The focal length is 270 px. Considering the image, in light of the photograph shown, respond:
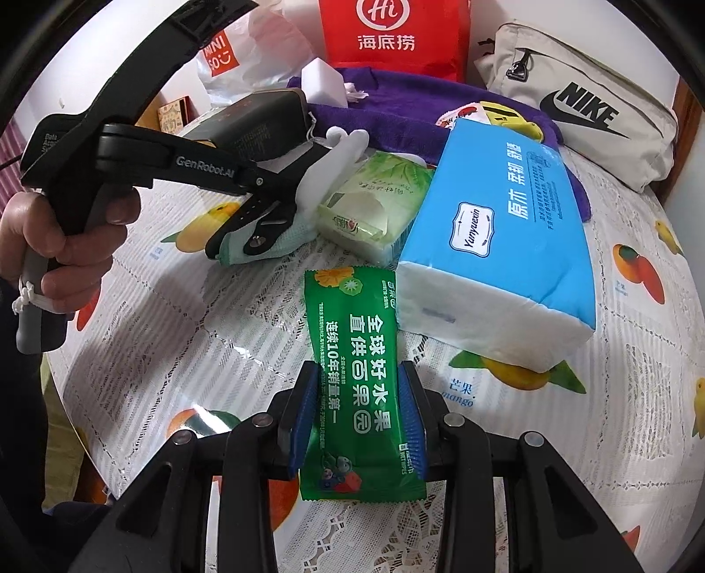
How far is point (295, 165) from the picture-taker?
7.90 inches

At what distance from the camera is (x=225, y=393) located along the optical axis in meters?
0.125

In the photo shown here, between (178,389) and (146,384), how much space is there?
0.098 ft

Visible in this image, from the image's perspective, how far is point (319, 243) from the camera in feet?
0.567

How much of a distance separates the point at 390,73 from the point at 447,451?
0.473 meters

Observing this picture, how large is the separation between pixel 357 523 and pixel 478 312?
0.348 ft

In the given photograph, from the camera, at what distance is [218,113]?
198 millimetres

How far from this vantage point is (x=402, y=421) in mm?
102

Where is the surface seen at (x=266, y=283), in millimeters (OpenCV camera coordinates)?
(-56, -10, 159)

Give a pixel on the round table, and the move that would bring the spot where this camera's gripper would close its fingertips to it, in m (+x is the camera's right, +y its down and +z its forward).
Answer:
[176, 331], offset (-0.119, -0.016, 0.017)

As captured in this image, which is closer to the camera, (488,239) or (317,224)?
(488,239)

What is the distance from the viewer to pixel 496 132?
14.2 centimetres

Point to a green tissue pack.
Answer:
(375, 206)

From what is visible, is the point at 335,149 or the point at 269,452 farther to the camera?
the point at 335,149

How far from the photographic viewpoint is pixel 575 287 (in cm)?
8.1

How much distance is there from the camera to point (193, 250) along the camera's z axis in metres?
0.182

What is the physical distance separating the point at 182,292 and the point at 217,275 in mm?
30

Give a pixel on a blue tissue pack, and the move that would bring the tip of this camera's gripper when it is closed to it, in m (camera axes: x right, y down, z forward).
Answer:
[498, 229], offset (0.054, -0.064, -0.034)

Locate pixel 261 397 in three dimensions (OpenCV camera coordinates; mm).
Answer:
(-49, 49, 124)

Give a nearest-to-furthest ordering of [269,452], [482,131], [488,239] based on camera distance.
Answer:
[269,452], [488,239], [482,131]
